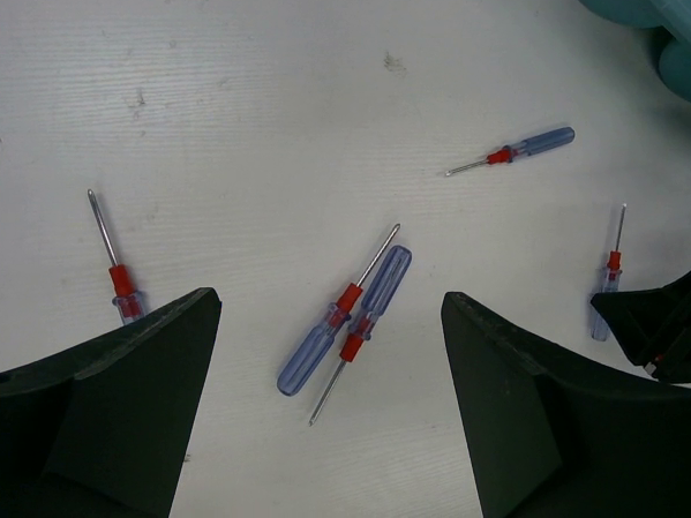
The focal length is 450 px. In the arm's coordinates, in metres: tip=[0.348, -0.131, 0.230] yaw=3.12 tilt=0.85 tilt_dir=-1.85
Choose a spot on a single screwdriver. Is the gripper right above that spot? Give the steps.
Single screwdriver: pixel (115, 259)
Going straight down, the gripper lands at: (267, 252)
Error right in the image ~ -0.109 m
Error up in the image ~ -0.003 m
Image right, in the arm's axes = (cos(yaw), sin(yaw)) = (cos(3.12), sin(3.12)) = (-1.000, 0.022)
Image up, in the arm's axes = (-sin(yaw), cos(yaw)) = (-0.022, -1.000)
Move = error right * image right + error up * image up = -0.109 * (-1.000, 0.022) + (-0.003) * (-0.022, -1.000) = (0.109, 0.001) m
Target = tip + move = (0.348, -0.131) + (0.109, 0.001) = (0.457, -0.130) m
Distance to move = sqrt(0.109**2 + 0.001**2) = 0.109 m
Lined up (within 0.02 m)? 0.109 >= 0.02, so no
